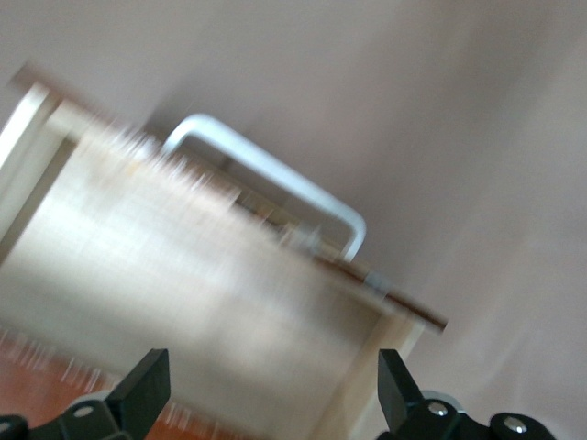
For the fingertips to be even with the handle bar at 275,179, the arm must advance 26cm.
The vertical component of the handle bar at 275,179's offset from the gripper axis, in the wrist image, is 9cm up.
